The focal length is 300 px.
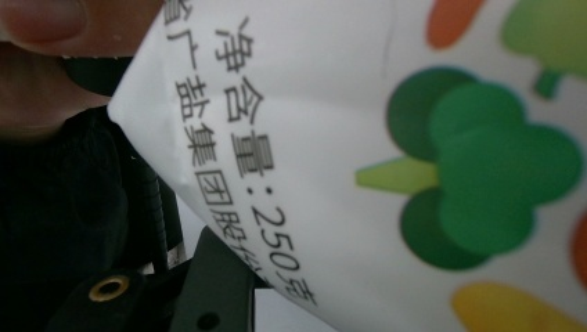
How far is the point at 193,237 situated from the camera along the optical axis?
12.25 inches

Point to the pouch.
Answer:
[386,151]

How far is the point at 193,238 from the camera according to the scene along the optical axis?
31.1 cm
